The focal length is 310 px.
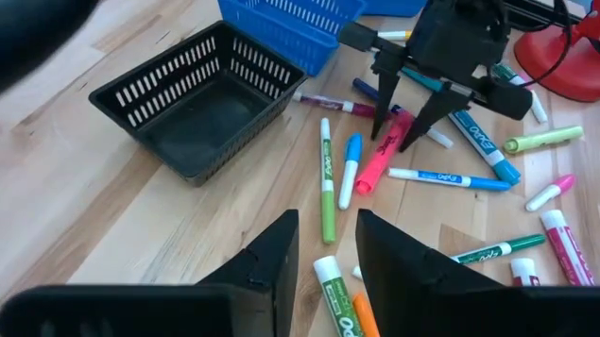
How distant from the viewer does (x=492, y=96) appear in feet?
0.901

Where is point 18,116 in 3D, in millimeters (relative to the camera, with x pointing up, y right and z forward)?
(47, -256, 278)

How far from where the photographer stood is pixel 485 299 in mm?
43

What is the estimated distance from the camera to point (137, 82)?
0.264 m

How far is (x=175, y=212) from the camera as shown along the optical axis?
0.256 meters

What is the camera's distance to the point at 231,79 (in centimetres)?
34.5

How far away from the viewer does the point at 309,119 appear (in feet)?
1.104

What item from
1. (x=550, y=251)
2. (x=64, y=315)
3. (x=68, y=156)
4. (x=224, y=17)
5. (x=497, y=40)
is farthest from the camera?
(x=224, y=17)

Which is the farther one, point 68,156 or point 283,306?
point 68,156

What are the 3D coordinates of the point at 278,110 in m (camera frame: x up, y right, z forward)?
(0.056, -0.021, 0.301)

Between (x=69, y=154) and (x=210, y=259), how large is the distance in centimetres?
15.8

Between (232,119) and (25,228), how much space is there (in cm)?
19.0

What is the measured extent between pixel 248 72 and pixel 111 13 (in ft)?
0.640

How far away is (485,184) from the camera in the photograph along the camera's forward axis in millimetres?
318

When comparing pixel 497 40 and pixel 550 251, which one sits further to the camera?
pixel 550 251

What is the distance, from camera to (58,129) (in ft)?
0.911

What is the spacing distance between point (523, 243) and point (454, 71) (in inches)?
7.06

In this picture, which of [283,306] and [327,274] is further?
[327,274]

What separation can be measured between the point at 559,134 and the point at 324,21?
1.084 feet

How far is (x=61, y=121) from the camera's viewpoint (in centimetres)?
28.3

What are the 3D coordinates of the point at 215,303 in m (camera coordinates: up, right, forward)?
(-0.016, -0.010, 0.035)

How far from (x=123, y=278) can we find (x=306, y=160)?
18.3 cm

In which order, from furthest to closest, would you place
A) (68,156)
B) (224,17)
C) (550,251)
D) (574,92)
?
(574,92) > (224,17) > (550,251) > (68,156)
